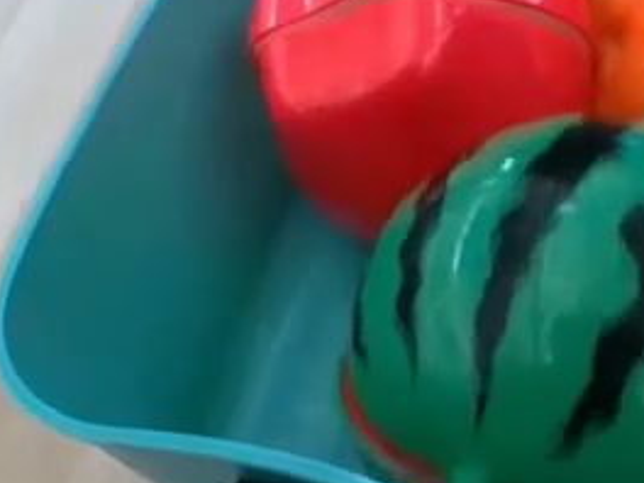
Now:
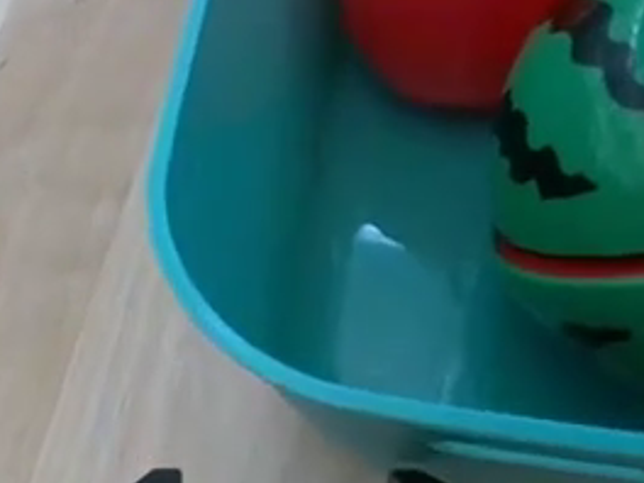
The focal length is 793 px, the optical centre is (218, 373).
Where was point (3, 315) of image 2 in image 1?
[14, 441]
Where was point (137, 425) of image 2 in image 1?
out of view
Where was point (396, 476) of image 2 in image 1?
on the gripper
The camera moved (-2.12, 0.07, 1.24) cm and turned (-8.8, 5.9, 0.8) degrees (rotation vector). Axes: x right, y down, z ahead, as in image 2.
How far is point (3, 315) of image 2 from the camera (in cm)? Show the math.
In image 1: (14, 441)
Lens distortion: small
Corrected for the turn = (14, 441) rotated by (8.8, -5.9, -0.8) degrees = (-75, 323)
Disparity in x = -75 − 3 = -78 px
Pixels from centre = -75 − 218 = -293 px
Depth = (focal length × move right − pixels from centre × move ahead) / disparity = (793 × (-2.12) − (-293) × 1.24) / (-78) = (-1681.16 − (-363.32)) / (-78) = -1317.84 / (-78) = 16.9 cm
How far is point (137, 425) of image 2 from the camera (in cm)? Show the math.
In image 1: out of view, so can't triangulate
Estimated depth ≈ 15.2 cm
